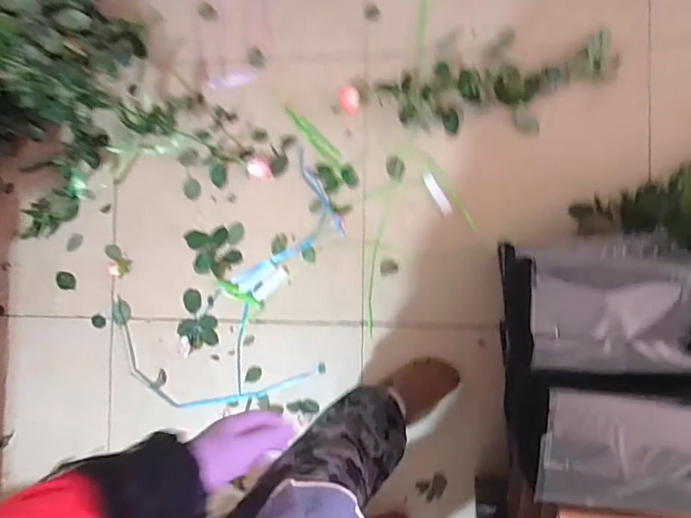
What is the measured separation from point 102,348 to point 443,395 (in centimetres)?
78.2

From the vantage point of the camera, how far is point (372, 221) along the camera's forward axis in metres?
1.007

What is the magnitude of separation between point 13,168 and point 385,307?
91.6 cm

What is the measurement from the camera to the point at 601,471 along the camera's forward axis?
0.551 meters

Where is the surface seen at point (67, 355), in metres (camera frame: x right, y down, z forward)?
(-0.632, 0.221, 1.159)

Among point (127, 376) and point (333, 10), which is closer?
point (333, 10)

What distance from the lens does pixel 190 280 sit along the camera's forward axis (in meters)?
1.100

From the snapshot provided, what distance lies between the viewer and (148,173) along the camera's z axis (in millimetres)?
1123

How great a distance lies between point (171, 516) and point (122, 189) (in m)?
0.919

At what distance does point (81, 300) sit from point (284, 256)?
50.0 cm

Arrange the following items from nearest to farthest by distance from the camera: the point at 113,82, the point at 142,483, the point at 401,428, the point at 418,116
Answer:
the point at 142,483, the point at 401,428, the point at 418,116, the point at 113,82

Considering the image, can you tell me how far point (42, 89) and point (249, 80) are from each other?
1.253ft

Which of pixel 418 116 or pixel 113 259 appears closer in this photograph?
pixel 418 116

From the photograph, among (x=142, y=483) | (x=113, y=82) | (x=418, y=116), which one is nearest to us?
(x=142, y=483)

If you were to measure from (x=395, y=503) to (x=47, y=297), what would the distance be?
91.8 centimetres

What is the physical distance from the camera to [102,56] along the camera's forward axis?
1.098 meters

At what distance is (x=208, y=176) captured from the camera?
1091mm

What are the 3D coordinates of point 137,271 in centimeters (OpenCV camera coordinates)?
(-47.2, 2.8, 114.3)

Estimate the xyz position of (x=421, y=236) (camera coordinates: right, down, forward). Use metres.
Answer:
(0.161, -0.048, 0.988)

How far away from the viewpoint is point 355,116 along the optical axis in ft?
3.361

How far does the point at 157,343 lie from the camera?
1.120 meters

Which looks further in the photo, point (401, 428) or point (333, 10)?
point (333, 10)

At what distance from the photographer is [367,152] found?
1.016 m
